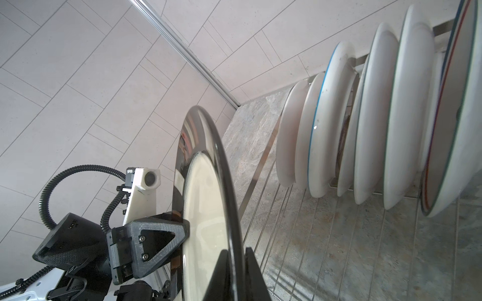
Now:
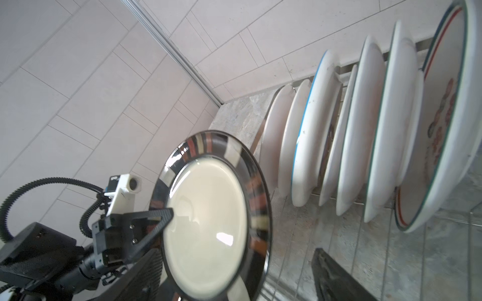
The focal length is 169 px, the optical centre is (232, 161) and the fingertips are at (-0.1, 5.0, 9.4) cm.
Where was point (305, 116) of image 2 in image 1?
[318, 107]
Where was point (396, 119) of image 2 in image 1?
[409, 100]
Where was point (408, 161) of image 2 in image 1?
[428, 143]
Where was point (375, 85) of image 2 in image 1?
[390, 71]
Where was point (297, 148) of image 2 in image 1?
[312, 139]
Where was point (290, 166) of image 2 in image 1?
[306, 158]
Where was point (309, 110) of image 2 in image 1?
[322, 100]
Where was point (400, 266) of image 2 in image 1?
[429, 257]
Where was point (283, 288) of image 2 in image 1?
[303, 280]
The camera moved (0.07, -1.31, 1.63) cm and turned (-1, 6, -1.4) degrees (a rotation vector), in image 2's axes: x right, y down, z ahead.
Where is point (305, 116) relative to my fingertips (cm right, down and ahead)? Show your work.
In image 1: (318, 107)
Lens distortion: small
With the camera's turn undone = (318, 107) rotated by (1, -6, 1.4) degrees = (298, 108)
Disparity in y = 108 - 116 = -8 px, too small to triangulate
Estimated depth ≈ 16.6 cm
Right of the camera ≈ 7.2 cm
Down from the camera ≈ -4.2 cm
Offset = (right, down, depth) - fingertips = (7.2, -4.2, 16.6) - (-0.1, 5.0, 9.4) = (7.3, -9.2, 7.2) cm
Would the fingertips close on that exact spot? no
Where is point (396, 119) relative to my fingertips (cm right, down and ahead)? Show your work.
In image 1: (409, 100)
Lens distortion: small
With the camera's turn undone = (409, 100) rotated by (1, -6, 1.4) degrees = (378, 106)
Disparity in x = 378 - 396 = -18 px
Pixels from centre = 378 - 232 = 146 px
Depth = (focal length × move right - pixels from centre × move ahead) / disparity = (169 × 0.07 - 146 × 1.63) / (-18) = (11.83 - 237.98) / (-18) = -226.15 / (-18) = 12.6 cm
Right of the camera ≈ 12.3 cm
Down from the camera ≈ -3.0 cm
Offset = (right, down, depth) - fingertips = (12.3, -3.0, 12.6) - (-0.1, 5.0, 9.4) = (12.4, -8.0, 3.2) cm
Would the fingertips close on that exact spot? no
